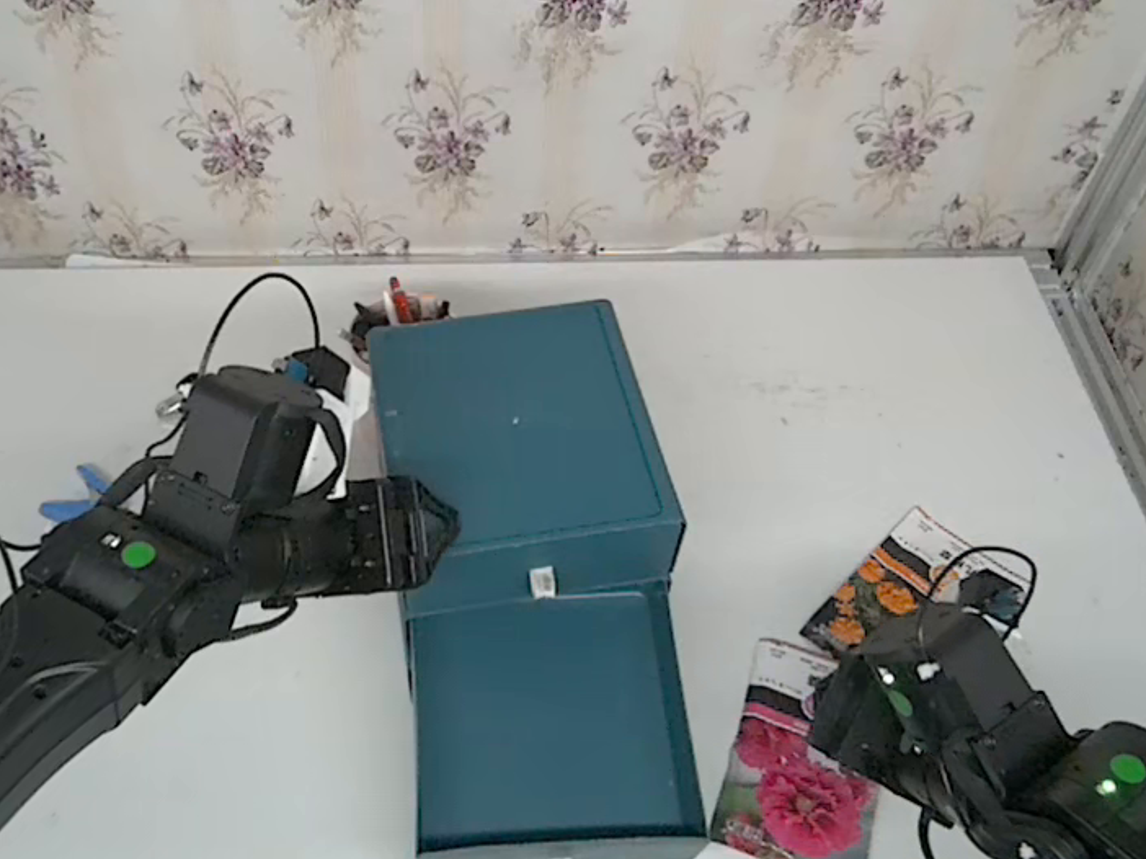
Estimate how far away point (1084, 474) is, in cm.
108.3
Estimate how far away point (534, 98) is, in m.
1.134
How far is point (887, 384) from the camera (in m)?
1.135
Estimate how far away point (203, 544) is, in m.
0.588
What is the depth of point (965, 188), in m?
1.220
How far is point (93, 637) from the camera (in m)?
0.513
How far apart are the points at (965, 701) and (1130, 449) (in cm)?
63.8
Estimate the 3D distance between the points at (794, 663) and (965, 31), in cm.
59.5
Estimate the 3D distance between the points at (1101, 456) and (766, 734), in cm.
44.5
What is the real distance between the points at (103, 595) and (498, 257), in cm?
78.9
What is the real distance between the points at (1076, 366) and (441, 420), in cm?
70.3
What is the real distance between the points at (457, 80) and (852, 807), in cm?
70.3
